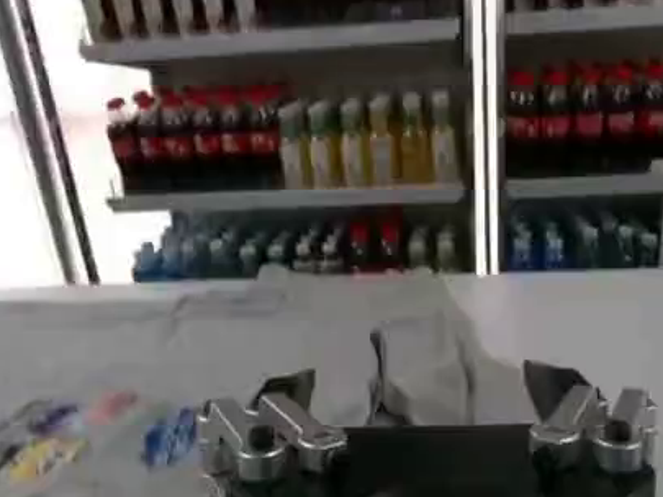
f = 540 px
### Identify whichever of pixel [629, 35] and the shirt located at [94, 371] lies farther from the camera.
pixel [629, 35]

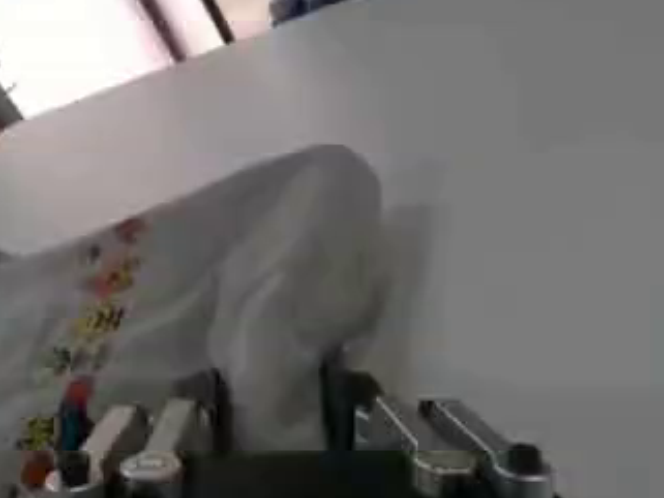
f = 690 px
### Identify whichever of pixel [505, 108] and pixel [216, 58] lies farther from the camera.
pixel [216, 58]

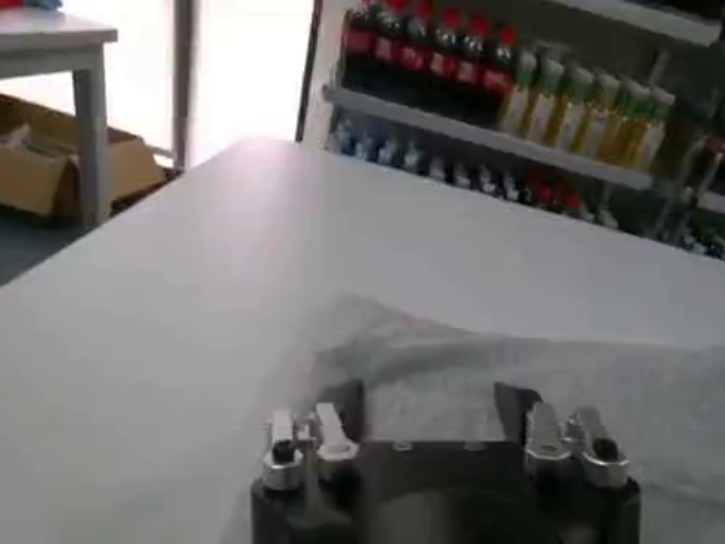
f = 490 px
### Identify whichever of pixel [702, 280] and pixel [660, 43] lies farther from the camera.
pixel [660, 43]

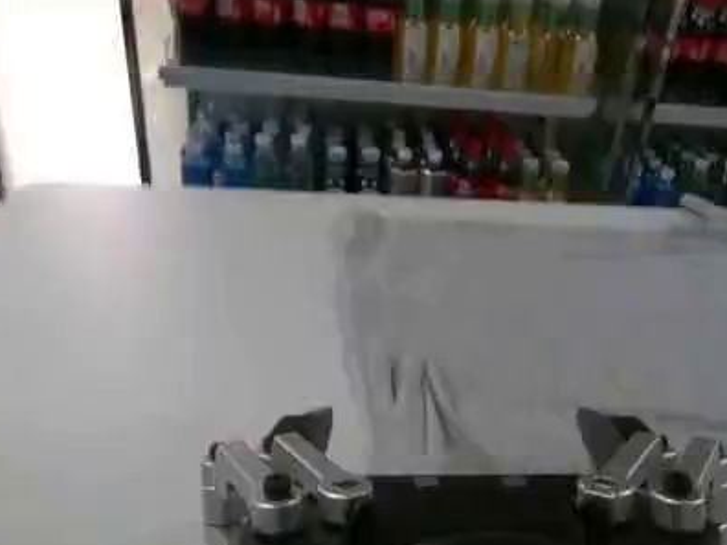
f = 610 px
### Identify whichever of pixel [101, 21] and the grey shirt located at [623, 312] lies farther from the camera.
pixel [101, 21]

